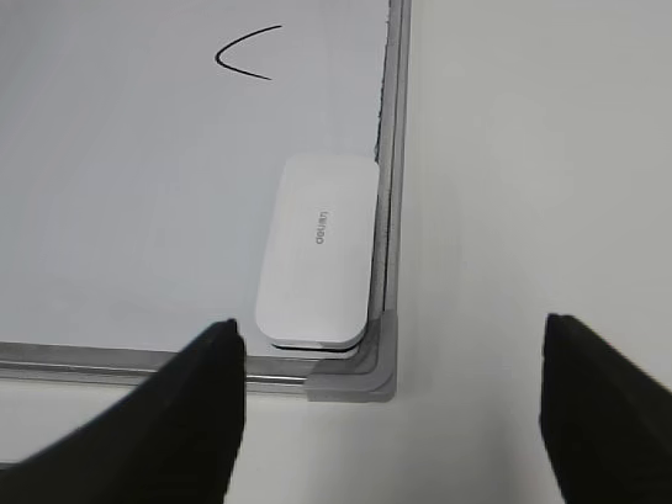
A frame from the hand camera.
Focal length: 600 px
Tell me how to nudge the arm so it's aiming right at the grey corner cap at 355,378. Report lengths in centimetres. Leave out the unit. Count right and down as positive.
-1.6, +12.8
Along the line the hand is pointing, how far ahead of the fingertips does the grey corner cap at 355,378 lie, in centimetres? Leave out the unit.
15.7
